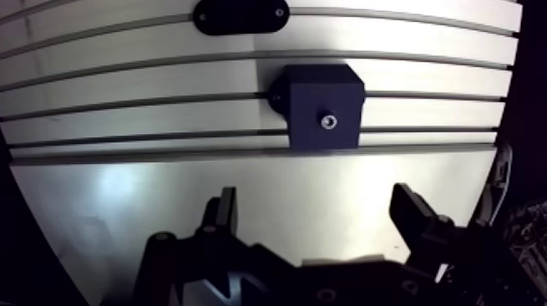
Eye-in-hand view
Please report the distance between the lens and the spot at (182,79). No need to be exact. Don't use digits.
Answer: Three hundred sixty-five millimetres
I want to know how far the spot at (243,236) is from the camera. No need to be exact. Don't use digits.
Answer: Four hundred ninety-two millimetres
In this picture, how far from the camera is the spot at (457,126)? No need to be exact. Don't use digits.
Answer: Four hundred eleven millimetres
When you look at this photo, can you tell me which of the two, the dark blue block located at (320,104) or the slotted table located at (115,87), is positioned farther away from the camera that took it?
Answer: The slotted table
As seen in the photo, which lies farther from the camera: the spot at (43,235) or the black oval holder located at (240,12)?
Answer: The spot at (43,235)
